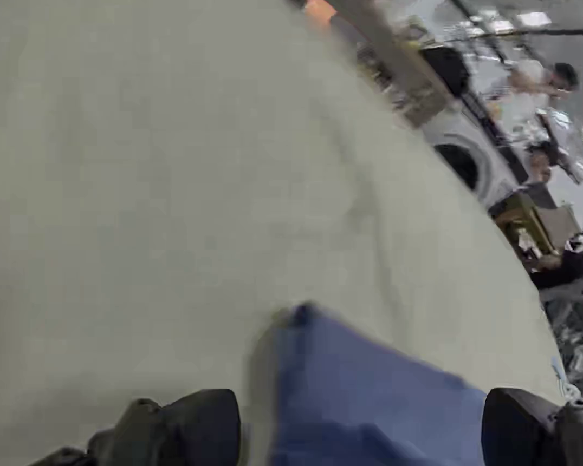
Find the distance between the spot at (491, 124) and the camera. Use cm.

125.1cm

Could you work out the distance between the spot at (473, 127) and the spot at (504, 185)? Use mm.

406mm

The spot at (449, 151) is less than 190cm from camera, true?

yes

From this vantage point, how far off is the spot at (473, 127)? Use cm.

125.0cm

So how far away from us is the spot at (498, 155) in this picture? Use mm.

1315mm

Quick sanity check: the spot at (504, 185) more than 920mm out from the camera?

yes

